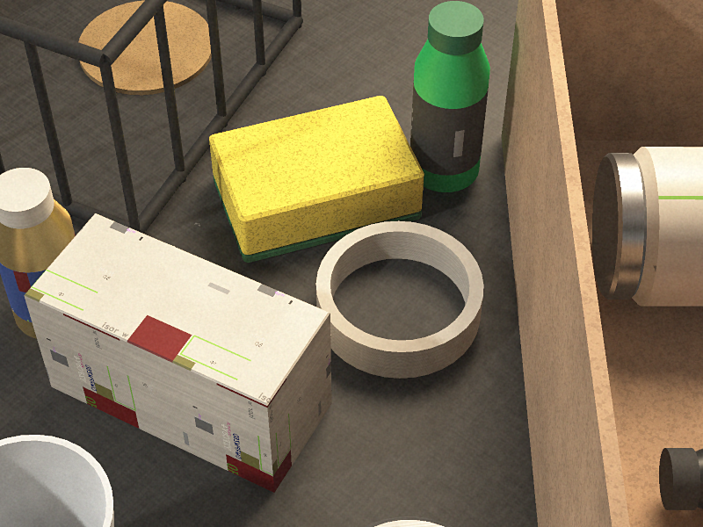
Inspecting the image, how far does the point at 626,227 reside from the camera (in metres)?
0.694

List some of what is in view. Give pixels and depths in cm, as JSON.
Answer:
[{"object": "box", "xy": [184, 350], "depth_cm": 63.8}, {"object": "jar", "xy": [650, 226], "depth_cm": 69.5}]

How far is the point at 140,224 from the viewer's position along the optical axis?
30.80 inches

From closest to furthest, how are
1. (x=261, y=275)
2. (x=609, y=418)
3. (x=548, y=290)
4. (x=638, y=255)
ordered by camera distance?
(x=609, y=418), (x=548, y=290), (x=638, y=255), (x=261, y=275)

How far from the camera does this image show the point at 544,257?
25.67 inches

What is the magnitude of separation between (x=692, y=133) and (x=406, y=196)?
0.190 metres

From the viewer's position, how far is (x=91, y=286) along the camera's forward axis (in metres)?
0.663

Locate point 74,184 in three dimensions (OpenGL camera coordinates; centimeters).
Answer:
(-16.7, 4.7, -81.5)

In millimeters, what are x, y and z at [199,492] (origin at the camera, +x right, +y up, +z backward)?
(-76, -115, -682)

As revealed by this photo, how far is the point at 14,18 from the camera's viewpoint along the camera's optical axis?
912 millimetres

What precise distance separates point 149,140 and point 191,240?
88 mm

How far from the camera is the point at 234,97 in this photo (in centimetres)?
85.0

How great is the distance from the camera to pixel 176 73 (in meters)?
0.872

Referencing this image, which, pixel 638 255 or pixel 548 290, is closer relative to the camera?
pixel 548 290

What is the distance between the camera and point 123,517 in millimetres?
673

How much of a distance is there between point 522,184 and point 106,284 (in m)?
0.232

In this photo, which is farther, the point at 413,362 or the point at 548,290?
the point at 413,362

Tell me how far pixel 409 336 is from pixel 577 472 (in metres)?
0.205
